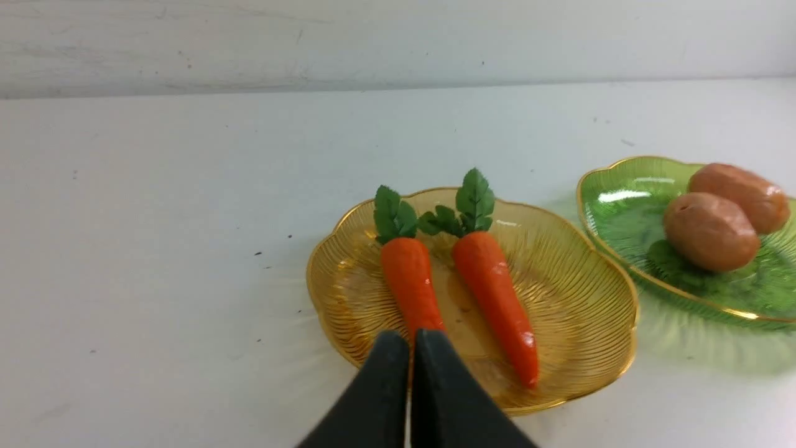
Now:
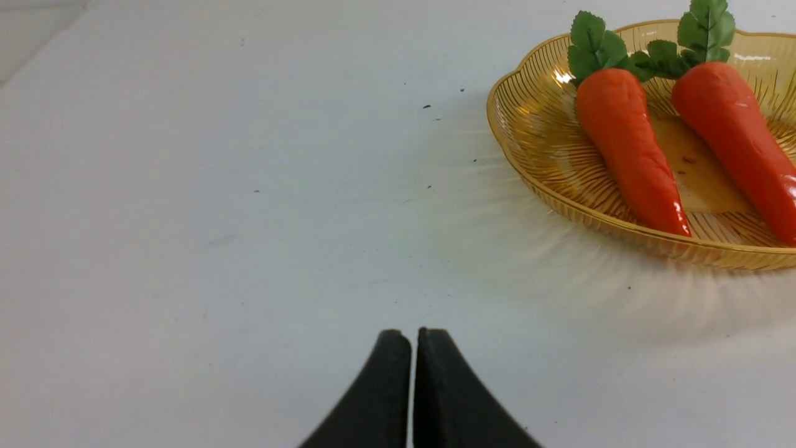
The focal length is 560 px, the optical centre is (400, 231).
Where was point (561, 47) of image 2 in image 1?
[368, 211]
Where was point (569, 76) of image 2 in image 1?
[376, 234]
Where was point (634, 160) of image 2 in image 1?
[419, 322]
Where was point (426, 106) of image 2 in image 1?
[258, 252]
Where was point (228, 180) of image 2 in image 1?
[62, 342]
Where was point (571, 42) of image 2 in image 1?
[375, 207]
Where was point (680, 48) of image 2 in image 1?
[458, 213]
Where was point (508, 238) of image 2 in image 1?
[324, 389]
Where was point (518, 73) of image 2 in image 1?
[334, 237]
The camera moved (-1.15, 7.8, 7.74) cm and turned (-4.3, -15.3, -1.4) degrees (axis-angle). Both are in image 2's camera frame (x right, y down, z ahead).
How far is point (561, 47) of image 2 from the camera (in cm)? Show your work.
In image 1: (368, 211)
Lens distortion: small
Corrected for the turn = (368, 211) rotated by (4.3, 15.3, 1.4) degrees = (521, 169)
Shift in y = 169 - 47 = 122 px
Pixels from centre = 169 - 231 = -62 px
Depth = (focal length * move down - pixels from centre * move ahead) / shift = (560 * 7.8 - (-62) * 7.74) / 122 = (4368 - (-479.88)) / 122 = 4847.88 / 122 = 39.7 cm
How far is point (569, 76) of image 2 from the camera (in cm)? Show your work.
In image 1: (376, 234)
Lens distortion: small
Corrected for the turn = (376, 234) rotated by (4.3, 15.3, 1.4) degrees = (528, 192)
Shift in y = 192 - 76 = 116 px
Pixels from centre = 192 - 231 = -39 px
Depth = (focal length * move down - pixels from centre * move ahead) / shift = (560 * 7.8 - (-39) * 7.74) / 116 = (4368 - (-301.86)) / 116 = 4669.86 / 116 = 40.3 cm
